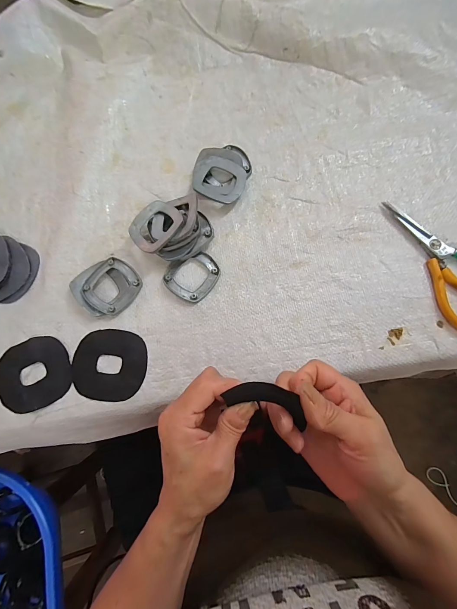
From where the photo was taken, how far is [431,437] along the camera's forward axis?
37.36 inches

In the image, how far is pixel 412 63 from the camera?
0.402m

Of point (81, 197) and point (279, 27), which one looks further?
point (279, 27)

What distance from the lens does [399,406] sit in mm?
1000

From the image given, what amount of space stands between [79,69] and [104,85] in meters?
0.051

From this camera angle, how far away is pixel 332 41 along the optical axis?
16.00 inches

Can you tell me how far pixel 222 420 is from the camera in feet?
0.708

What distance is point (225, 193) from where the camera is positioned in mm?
363

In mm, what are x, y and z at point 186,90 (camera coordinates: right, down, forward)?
(-60, -303, 419)

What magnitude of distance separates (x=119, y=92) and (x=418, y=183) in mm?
416

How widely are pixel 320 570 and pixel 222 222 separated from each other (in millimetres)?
361

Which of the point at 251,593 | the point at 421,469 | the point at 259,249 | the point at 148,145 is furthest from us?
the point at 421,469

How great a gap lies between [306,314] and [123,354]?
0.696 ft

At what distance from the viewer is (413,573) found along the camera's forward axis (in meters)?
0.227

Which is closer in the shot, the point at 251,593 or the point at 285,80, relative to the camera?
the point at 251,593

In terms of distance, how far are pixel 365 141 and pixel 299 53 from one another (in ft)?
0.530

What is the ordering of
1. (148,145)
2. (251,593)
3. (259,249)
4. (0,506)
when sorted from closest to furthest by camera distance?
(251,593) → (259,249) → (148,145) → (0,506)

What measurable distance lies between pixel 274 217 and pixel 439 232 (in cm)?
19.8

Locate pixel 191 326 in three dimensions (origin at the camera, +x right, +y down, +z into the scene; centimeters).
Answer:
(-4.3, 2.6, 33.1)

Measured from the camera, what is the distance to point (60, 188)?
37.8 cm

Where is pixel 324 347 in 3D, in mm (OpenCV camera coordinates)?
(107, 49, 324)

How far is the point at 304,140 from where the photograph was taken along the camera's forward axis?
39.5cm

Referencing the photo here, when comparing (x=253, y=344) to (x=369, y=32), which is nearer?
(x=253, y=344)
